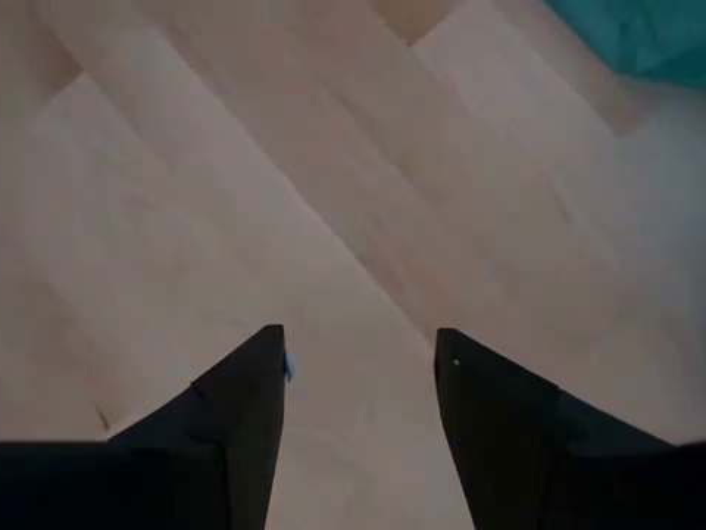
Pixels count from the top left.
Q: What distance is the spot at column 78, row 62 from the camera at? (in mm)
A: about 281 mm
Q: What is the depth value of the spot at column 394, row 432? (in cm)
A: about 23.5 cm
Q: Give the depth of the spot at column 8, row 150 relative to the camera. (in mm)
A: about 285 mm
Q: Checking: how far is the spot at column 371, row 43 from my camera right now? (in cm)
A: about 25.1 cm
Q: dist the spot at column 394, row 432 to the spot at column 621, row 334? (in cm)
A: about 11.6 cm
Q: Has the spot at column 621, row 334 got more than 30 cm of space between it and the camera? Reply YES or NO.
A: NO
